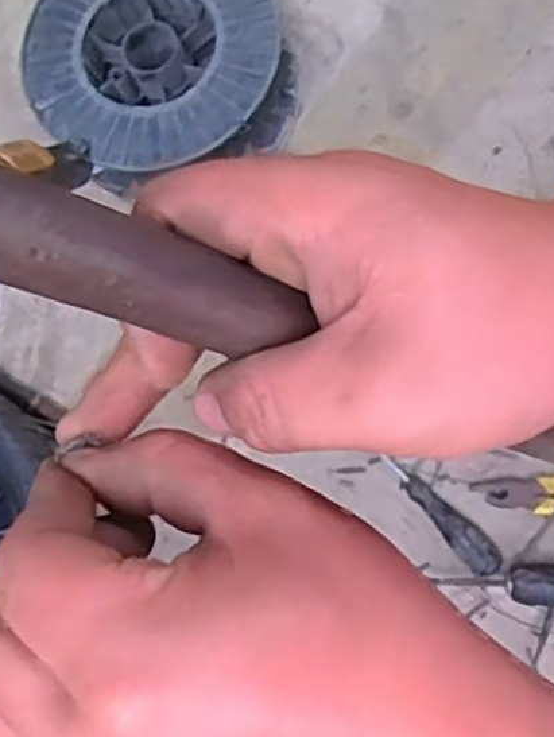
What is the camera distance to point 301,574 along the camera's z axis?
18.9 centimetres

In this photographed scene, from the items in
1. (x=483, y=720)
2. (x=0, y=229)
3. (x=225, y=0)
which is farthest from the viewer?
(x=225, y=0)

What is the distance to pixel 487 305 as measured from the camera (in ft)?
0.614

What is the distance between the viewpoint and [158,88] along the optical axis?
921 millimetres

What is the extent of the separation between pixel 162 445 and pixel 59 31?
0.803m

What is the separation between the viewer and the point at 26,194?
17.3 centimetres

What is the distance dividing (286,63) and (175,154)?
21.0 cm

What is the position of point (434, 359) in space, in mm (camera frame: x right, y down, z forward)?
(34, -2, 185)

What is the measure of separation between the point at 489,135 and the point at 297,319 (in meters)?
0.786

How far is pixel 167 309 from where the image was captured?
195mm

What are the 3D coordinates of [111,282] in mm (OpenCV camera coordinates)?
(-34, -18, 182)

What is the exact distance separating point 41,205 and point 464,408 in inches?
3.86

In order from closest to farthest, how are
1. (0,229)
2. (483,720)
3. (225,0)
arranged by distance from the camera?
(0,229)
(483,720)
(225,0)

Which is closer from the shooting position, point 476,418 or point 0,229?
point 0,229

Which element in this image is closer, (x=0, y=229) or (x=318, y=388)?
(x=0, y=229)

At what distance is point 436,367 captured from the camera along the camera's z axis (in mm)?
185

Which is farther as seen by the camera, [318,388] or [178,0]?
[178,0]

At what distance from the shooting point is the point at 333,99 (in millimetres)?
944

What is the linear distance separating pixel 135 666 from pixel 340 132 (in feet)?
2.685

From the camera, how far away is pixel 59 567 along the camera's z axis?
7.39 inches

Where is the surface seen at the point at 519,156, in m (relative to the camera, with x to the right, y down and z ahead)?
(0.262, -0.228, 0.908)

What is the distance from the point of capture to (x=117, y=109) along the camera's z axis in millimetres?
883

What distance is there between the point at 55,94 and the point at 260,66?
8.42 inches
